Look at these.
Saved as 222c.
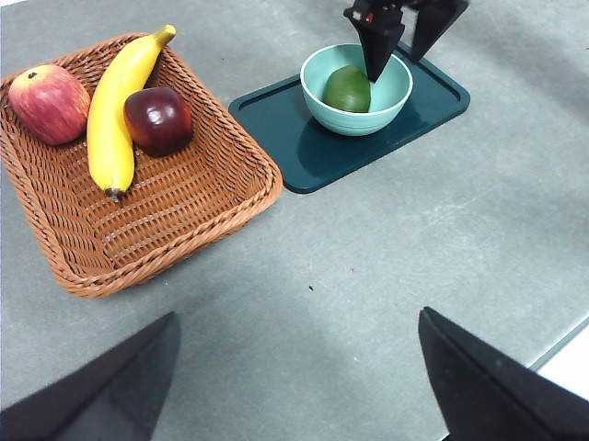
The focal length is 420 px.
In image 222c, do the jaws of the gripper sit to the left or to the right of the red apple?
right
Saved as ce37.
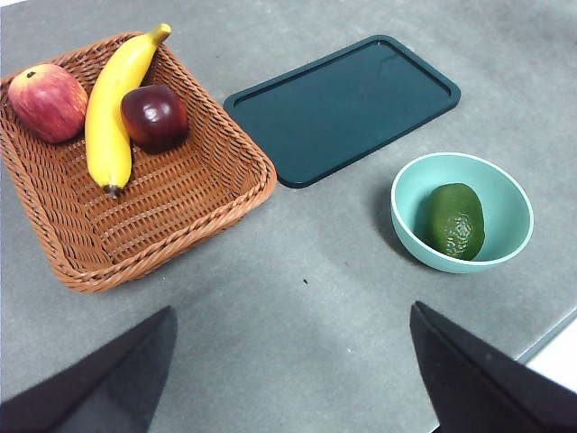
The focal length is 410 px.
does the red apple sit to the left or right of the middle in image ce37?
left
